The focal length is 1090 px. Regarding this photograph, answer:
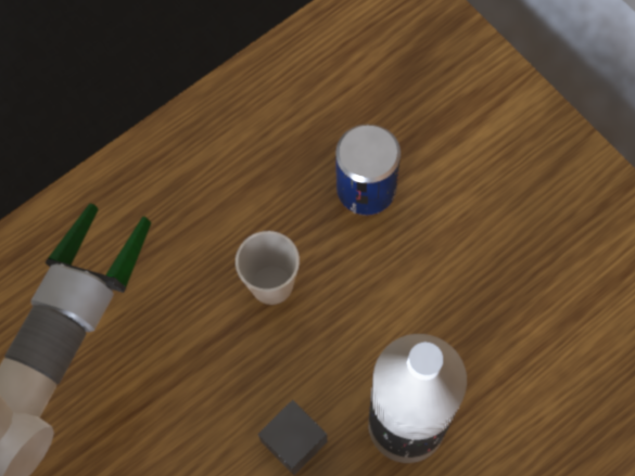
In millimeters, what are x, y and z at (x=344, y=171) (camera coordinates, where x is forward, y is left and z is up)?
(1236, -31, 75)

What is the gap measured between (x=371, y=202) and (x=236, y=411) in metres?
0.292

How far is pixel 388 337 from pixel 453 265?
120mm

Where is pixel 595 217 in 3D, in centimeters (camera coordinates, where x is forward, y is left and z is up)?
(132.4, -33.9, 2.5)

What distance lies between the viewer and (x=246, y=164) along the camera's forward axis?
1.359m

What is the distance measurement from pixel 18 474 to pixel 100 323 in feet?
0.910

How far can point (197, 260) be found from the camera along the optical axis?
51.84 inches

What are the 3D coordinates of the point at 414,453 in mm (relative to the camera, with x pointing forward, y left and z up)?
(1165, -104, -232)

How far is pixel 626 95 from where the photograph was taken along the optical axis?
1414 millimetres

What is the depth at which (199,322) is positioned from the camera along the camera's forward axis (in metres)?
1.290

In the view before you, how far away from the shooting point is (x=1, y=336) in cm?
128.9

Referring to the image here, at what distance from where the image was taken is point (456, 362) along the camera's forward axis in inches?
39.83

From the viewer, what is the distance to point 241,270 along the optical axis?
123.6 cm

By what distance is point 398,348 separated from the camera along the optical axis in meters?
1.010

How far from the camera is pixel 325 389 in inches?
49.54
